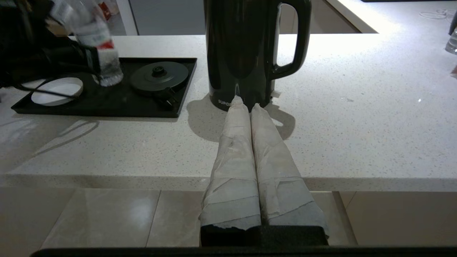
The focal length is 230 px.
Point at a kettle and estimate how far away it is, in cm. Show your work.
Pixel: (242, 54)
Opposite edges: (206, 55), (306, 55)
Span in the image = 306 - 206 = 100 px
Physical span ~ 17.4 cm
Distance from the camera = focal length * physical span / span in the image = 230 * 17.4 / 100 = 40.0 cm
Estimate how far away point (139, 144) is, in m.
0.408
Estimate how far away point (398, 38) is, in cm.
73.2
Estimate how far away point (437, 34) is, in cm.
75.8
